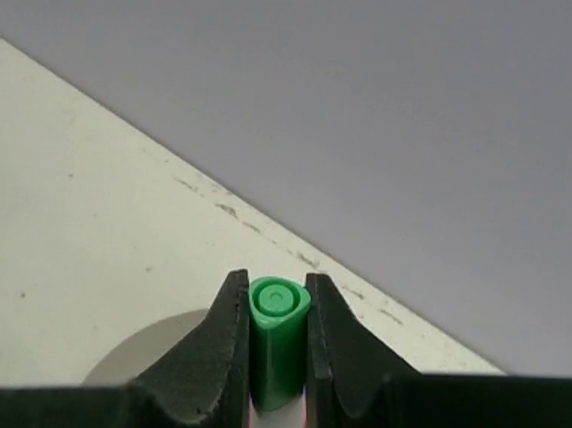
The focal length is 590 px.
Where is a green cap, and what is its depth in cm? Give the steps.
Position in the image: (279, 301)
Endpoints: (279, 278), (279, 407)
Apparent size = 407 - 278 = 129 px
Physical size ≈ 2.9 cm
Depth = focal length × physical size / apparent size = 590 × 2.9 / 129 = 13.3 cm
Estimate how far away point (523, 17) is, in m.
0.275
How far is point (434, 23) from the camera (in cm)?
30.1
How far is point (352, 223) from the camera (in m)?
0.411
